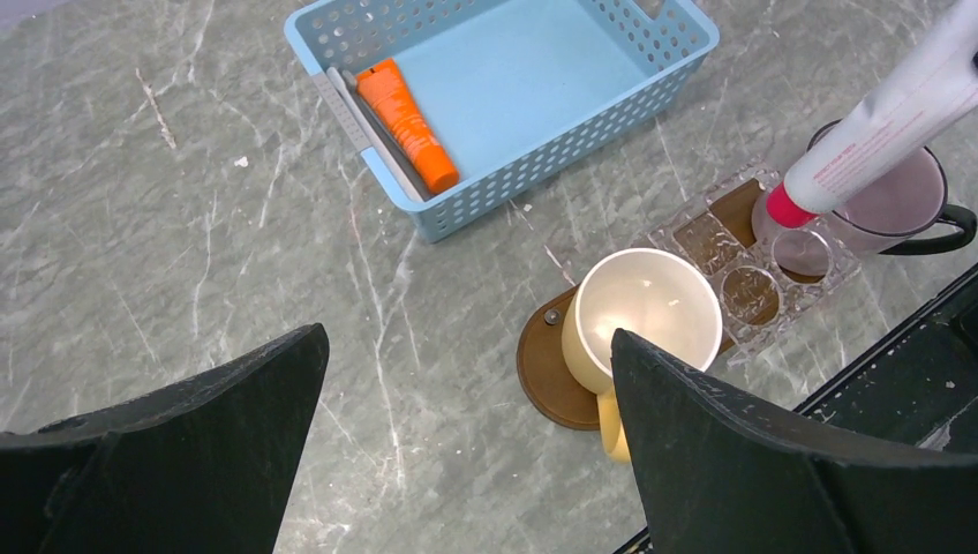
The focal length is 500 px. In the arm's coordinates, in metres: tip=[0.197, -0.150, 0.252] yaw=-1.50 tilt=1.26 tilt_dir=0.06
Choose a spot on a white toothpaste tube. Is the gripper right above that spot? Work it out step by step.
White toothpaste tube: at (925, 97)
Spot straight below the gripper: (468, 420)
Offset right in the picture ≈ 0.182 m
Offset up in the picture ≈ 0.103 m
Picture right, in the arm's axes = (cos(yaw), sin(yaw)) = (cos(-1.50), sin(-1.50)) = (0.071, -0.997)
Picture up, in the arm's axes = (-sin(yaw), cos(yaw)) = (0.997, 0.071)
Move = offset right * picture right + offset up * picture up = 0.182 * (0.071, -0.997) + 0.103 * (0.997, 0.071) = (0.116, -0.174) m
Target = tip + move = (0.197, -0.150) + (0.116, -0.174) = (0.313, -0.324) m
Distance to move = sqrt(0.116^2 + (-0.174)^2) = 0.209 m
Lined up (within 0.02 m)? 0.209 >= 0.02, so no
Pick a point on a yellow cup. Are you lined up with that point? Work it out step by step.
Yellow cup: at (646, 294)
Spot straight below the gripper: (468, 420)
Offset right in the picture ≈ 0.109 m
Offset up in the picture ≈ 0.066 m
Picture right, in the arm's axes = (cos(yaw), sin(yaw)) = (cos(-1.50), sin(-1.50)) = (0.071, -0.997)
Picture up, in the arm's axes = (-sin(yaw), cos(yaw)) = (0.997, 0.071)
Move = offset right * picture right + offset up * picture up = 0.109 * (0.071, -0.997) + 0.066 * (0.997, 0.071) = (0.074, -0.104) m
Target = tip + move = (0.197, -0.150) + (0.074, -0.104) = (0.271, -0.254) m
Distance to move = sqrt(0.074^2 + (-0.104)^2) = 0.128 m
Lined up (within 0.02 m)? 0.128 >= 0.02, so no
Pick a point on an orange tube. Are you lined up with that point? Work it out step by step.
Orange tube: at (382, 87)
Spot straight below the gripper: (468, 420)
Offset right in the picture ≈ -0.085 m
Offset up in the picture ≈ 0.290 m
Picture right, in the arm's axes = (cos(yaw), sin(yaw)) = (cos(-1.50), sin(-1.50)) = (0.071, -0.997)
Picture up, in the arm's axes = (-sin(yaw), cos(yaw)) = (0.997, 0.071)
Move = offset right * picture right + offset up * picture up = -0.085 * (0.071, -0.997) + 0.290 * (0.997, 0.071) = (0.283, 0.105) m
Target = tip + move = (0.197, -0.150) + (0.283, 0.105) = (0.480, -0.045) m
Distance to move = sqrt(0.283^2 + 0.105^2) = 0.302 m
Lined up (within 0.02 m)? 0.302 >= 0.02, so no
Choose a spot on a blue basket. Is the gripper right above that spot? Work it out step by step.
Blue basket: at (538, 75)
Spot straight below the gripper: (468, 420)
Offset right in the picture ≈ 0.061 m
Offset up in the picture ≈ 0.320 m
Picture right, in the arm's axes = (cos(yaw), sin(yaw)) = (cos(-1.50), sin(-1.50)) = (0.071, -0.997)
Picture up, in the arm's axes = (-sin(yaw), cos(yaw)) = (0.997, 0.071)
Move = offset right * picture right + offset up * picture up = 0.061 * (0.071, -0.997) + 0.320 * (0.997, 0.071) = (0.323, -0.038) m
Target = tip + move = (0.197, -0.150) + (0.323, -0.038) = (0.520, -0.188) m
Distance to move = sqrt(0.323^2 + (-0.038)^2) = 0.325 m
Lined up (within 0.02 m)? 0.325 >= 0.02, so no
